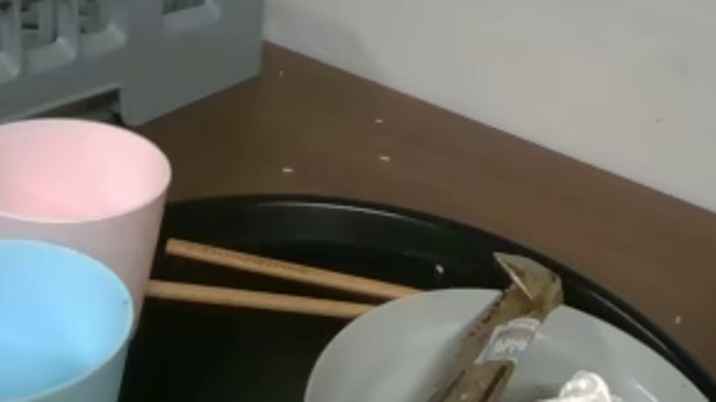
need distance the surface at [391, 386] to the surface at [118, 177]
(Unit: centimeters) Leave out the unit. 14.8
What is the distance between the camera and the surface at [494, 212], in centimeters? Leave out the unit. 52.9
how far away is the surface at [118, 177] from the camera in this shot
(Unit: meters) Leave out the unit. 0.345
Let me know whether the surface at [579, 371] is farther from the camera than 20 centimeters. yes
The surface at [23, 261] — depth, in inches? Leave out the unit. 10.7
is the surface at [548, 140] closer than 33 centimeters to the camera no
